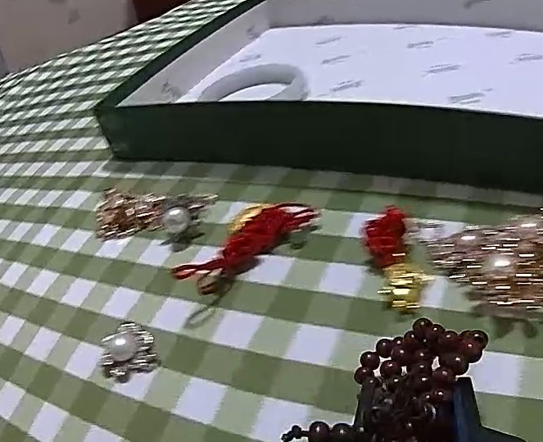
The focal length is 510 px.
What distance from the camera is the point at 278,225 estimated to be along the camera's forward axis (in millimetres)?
198

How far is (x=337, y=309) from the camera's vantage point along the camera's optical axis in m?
0.167

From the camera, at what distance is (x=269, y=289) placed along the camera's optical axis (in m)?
0.183

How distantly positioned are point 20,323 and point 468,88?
26.4 cm

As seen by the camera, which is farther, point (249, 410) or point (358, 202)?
point (358, 202)

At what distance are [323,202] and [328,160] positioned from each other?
0.079 ft

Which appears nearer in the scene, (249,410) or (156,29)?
(249,410)

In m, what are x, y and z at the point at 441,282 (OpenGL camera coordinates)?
(0.058, -0.021, -0.164)

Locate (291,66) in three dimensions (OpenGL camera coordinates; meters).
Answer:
(0.009, 0.098, -0.312)

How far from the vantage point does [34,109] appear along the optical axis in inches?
18.03

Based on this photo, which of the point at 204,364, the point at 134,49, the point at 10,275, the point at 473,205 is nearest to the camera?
the point at 204,364

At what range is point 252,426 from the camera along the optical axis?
14.2 cm

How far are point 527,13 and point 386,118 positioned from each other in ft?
0.695

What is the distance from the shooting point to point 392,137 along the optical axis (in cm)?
20.2

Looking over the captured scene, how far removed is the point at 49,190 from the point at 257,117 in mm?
158

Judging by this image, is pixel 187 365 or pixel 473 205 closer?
pixel 187 365

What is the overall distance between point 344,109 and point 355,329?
0.092 m

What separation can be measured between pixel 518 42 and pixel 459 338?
0.888 feet

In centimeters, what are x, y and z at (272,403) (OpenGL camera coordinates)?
(-0.1, -5.4, -14.6)

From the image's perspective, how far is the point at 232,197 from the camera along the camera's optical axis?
23.7 centimetres

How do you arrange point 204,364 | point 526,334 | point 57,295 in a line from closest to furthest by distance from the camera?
1. point 526,334
2. point 204,364
3. point 57,295

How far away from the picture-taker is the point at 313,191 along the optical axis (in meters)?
0.223

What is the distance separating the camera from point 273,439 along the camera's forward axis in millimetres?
136
